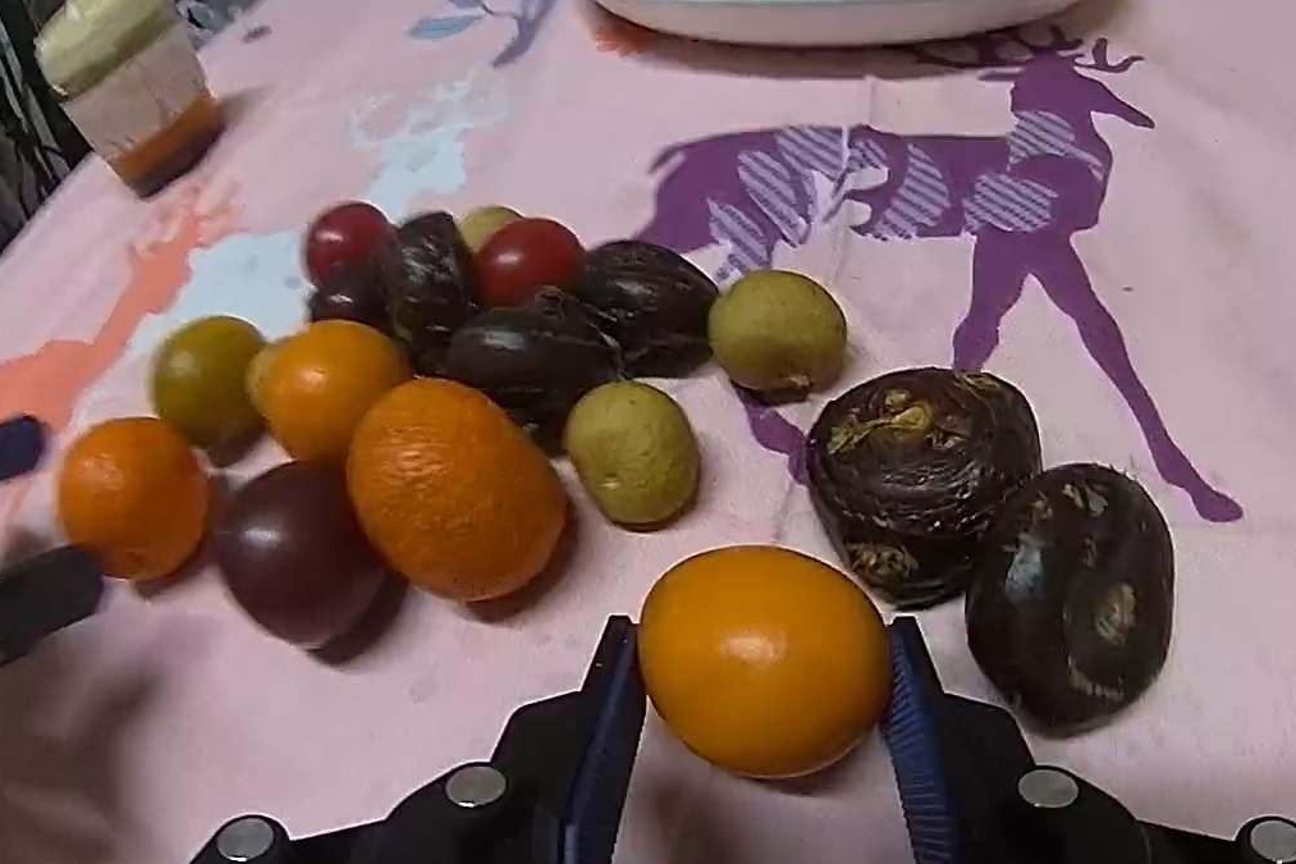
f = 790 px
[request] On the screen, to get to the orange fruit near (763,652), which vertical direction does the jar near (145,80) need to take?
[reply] Down.
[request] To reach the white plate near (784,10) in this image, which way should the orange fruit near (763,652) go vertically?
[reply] Up.
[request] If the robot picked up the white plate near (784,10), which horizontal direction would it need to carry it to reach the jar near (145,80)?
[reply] Left.
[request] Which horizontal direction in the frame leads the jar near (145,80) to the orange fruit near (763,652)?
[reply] Right.
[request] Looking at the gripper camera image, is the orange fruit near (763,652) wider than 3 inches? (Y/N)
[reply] N.
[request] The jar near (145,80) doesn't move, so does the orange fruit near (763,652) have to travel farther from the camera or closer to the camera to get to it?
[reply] Farther.
